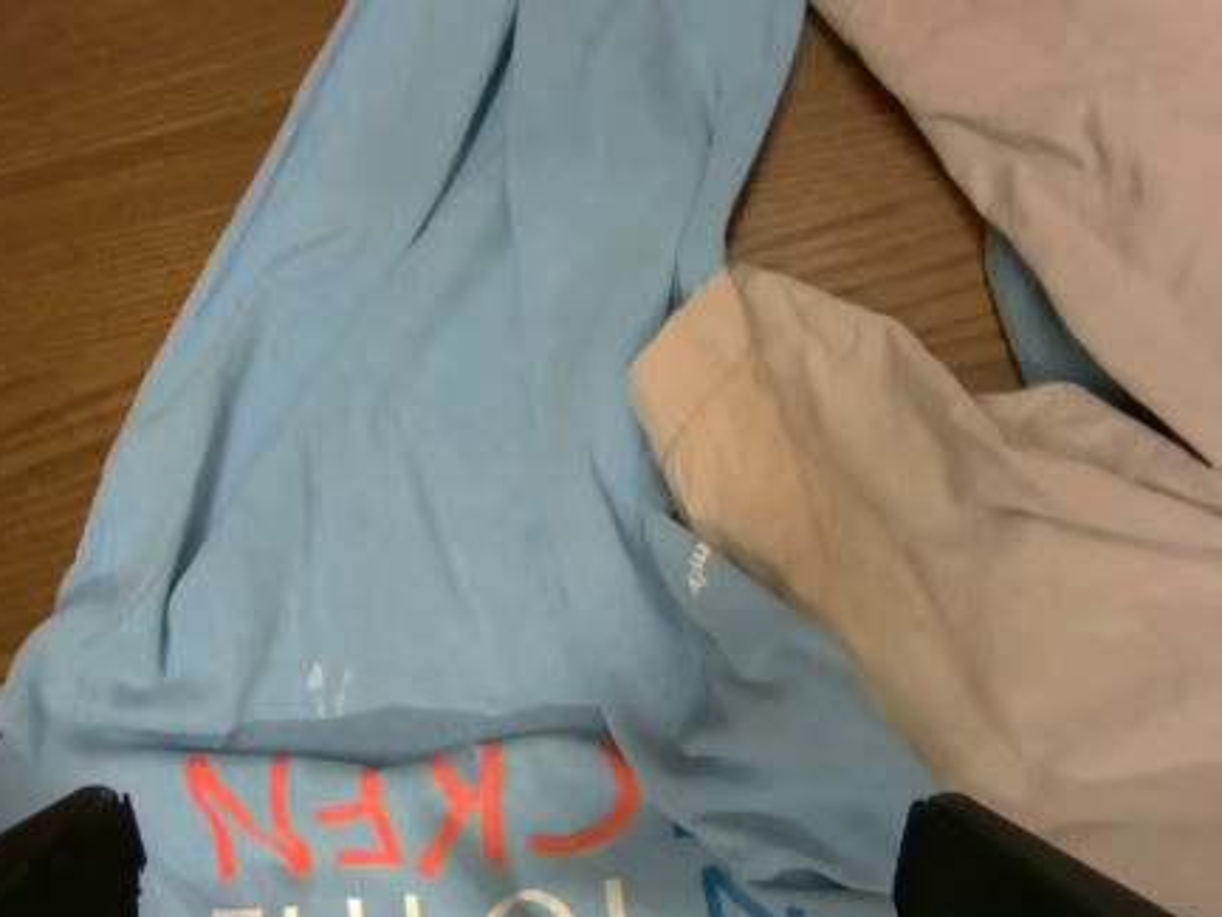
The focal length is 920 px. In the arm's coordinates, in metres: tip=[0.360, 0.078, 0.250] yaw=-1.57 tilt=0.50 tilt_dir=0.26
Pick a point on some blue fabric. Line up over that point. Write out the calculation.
Blue fabric: at (390, 588)
Where the gripper would land: (612, 637)
Gap right in the picture ≈ -0.089 m
Gap up in the picture ≈ 0.017 m
Picture right, in the arm's axes = (cos(yaw), sin(yaw)) = (cos(-1.57), sin(-1.57)) = (0.001, -1.000)
Picture up, in the arm's axes = (-sin(yaw), cos(yaw)) = (1.000, 0.001)
Move = gap right × picture right + gap up × picture up = -0.089 × (0.001, -1.000) + 0.017 × (1.000, 0.001) = (0.017, 0.089) m
New position = tip + move = (0.360, 0.078) + (0.017, 0.089) = (0.377, 0.167) m
Distance to move = √(0.017² + 0.089²) = 0.091 m
Lined up before the move (within 0.02 m)? 0.091 ≥ 0.02, so no
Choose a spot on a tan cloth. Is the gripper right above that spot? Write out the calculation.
Tan cloth: at (1124, 117)
Where the gripper would land: (612, 637)
Gap right in the picture ≈ 0.166 m
Gap up in the picture ≈ 0.175 m
Picture right, in the arm's axes = (cos(yaw), sin(yaw)) = (cos(-1.57), sin(-1.57)) = (0.001, -1.000)
Picture up, in the arm's axes = (-sin(yaw), cos(yaw)) = (1.000, 0.001)
Move = gap right × picture right + gap up × picture up = 0.166 × (0.001, -1.000) + 0.175 × (1.000, 0.001) = (0.175, -0.166) m
New position = tip + move = (0.360, 0.078) + (0.175, -0.166) = (0.535, -0.088) m
Distance to move = √(0.175² + (-0.166)²) = 0.241 m
Lined up (within 0.02 m)? 0.241 ≥ 0.02, so no
